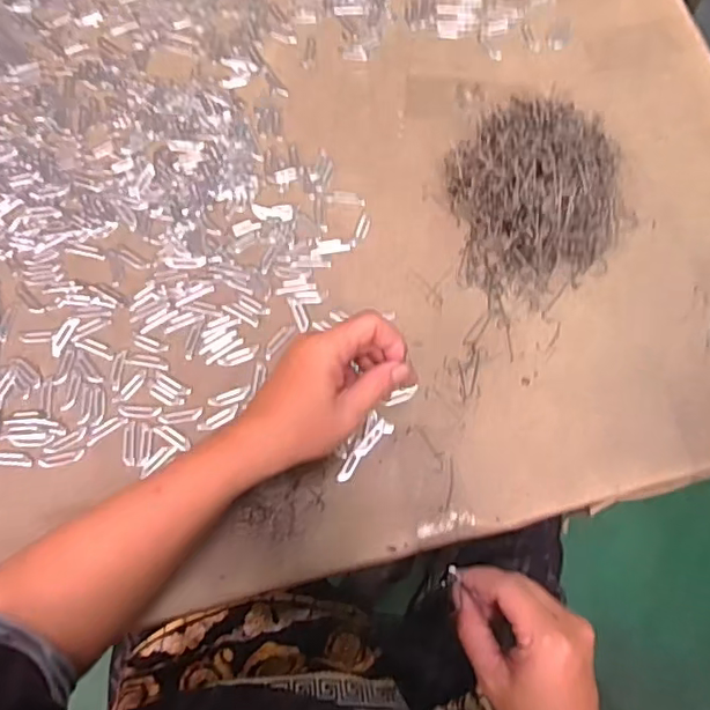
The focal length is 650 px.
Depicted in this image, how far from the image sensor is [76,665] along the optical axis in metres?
0.385

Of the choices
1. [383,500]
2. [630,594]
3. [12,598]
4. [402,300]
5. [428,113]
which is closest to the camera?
[12,598]

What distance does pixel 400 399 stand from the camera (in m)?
0.542

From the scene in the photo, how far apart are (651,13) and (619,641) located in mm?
1080

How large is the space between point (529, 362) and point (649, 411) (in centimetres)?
10.6

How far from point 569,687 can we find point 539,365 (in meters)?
0.260

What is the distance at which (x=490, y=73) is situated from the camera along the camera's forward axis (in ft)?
2.098

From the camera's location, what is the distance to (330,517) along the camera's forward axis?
0.506 m

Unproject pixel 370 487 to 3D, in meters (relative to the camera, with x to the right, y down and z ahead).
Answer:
(0.012, 0.105, 0.513)

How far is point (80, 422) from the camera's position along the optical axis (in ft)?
1.725

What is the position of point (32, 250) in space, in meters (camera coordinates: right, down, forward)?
(-0.285, -0.092, 0.573)

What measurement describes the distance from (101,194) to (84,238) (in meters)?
0.045

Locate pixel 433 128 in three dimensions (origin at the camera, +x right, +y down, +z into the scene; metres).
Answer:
(0.074, -0.215, 0.616)

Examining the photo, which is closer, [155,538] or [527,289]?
[155,538]

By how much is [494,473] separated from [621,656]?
3.117ft

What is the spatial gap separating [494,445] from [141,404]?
0.289m

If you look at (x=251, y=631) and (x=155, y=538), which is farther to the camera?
(x=251, y=631)

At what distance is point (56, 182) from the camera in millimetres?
594

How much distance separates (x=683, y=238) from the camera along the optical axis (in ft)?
1.923

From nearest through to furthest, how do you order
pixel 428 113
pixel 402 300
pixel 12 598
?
pixel 12 598
pixel 402 300
pixel 428 113

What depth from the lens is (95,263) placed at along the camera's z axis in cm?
57.1

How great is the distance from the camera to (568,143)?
519 millimetres
